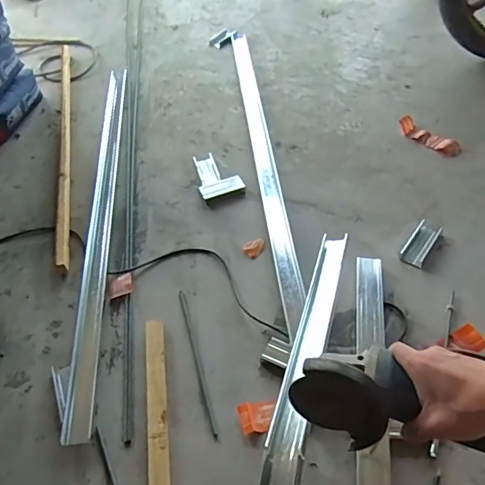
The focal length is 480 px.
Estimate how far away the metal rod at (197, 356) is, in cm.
90.7
